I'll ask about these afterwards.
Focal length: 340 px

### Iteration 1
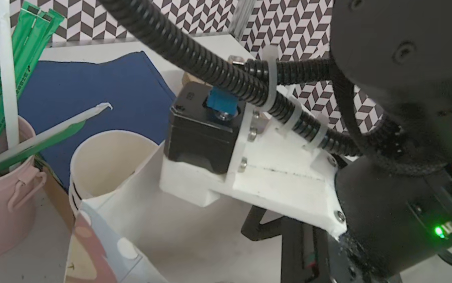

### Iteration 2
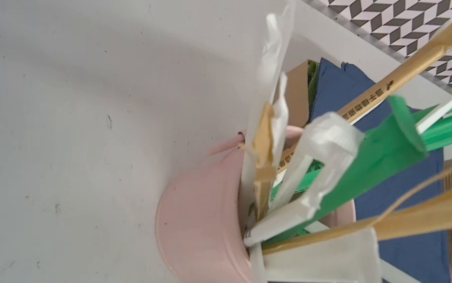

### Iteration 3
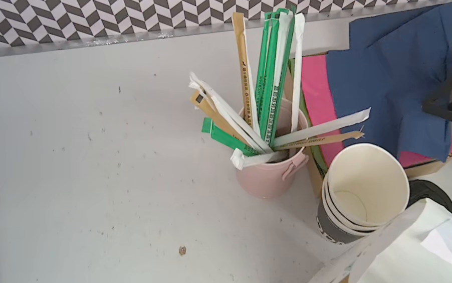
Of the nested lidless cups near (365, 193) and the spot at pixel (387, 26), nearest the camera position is the nested lidless cups near (365, 193).
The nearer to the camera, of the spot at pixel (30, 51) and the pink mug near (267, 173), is the pink mug near (267, 173).
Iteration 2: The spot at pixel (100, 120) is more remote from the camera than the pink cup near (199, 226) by 6.0 centimeters.
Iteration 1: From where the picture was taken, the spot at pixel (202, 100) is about 15.6 centimeters away.
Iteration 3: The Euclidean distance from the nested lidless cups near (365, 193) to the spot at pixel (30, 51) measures 62.7 centimeters.
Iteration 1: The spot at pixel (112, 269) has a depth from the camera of 13.2 centimeters.
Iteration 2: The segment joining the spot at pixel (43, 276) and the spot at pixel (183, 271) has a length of 9.2 centimeters.
